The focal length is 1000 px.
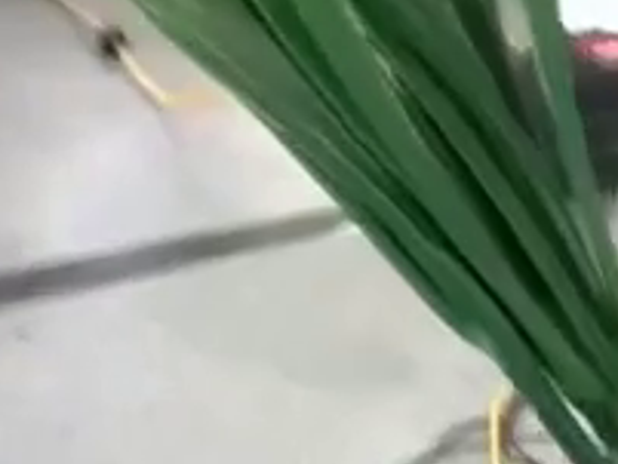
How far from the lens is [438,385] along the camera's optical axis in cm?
172.7

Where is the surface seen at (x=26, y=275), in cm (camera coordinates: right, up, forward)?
(-41.7, -7.3, 168.8)

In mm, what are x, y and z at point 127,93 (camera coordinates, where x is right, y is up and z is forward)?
(-357, 280, 2300)

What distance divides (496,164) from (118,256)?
1.719 metres

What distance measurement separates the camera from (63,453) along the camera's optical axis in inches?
54.68

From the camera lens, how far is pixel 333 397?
5.351 feet

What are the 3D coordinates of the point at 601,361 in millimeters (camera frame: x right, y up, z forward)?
(31, -14, 105)

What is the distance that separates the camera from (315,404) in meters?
1.605

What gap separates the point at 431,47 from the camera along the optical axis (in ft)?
0.346

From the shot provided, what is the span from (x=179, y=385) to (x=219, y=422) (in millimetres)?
89

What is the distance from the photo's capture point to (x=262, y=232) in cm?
199.2

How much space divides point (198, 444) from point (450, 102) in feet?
4.614

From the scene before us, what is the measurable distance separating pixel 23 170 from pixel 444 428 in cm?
86.9

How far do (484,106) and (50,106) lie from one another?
212.5 centimetres

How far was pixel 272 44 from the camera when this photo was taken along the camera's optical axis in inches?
4.19

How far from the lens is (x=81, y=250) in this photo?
5.853 feet

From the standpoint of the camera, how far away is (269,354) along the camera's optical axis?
1.683m
